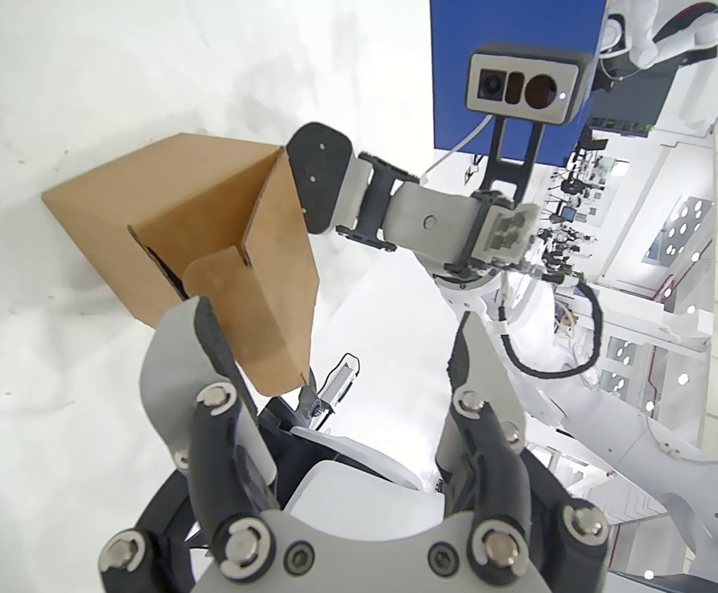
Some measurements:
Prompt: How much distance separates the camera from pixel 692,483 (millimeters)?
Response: Looks like 353 mm.

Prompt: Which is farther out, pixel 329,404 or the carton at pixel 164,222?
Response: Pixel 329,404 is more distant.

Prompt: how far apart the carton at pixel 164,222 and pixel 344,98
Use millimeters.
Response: Roughly 239 mm in a straight line.

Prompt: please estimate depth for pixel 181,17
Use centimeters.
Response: 18.1 cm.

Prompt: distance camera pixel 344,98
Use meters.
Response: Close to 0.303 m.

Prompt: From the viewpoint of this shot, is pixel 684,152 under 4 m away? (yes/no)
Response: No.

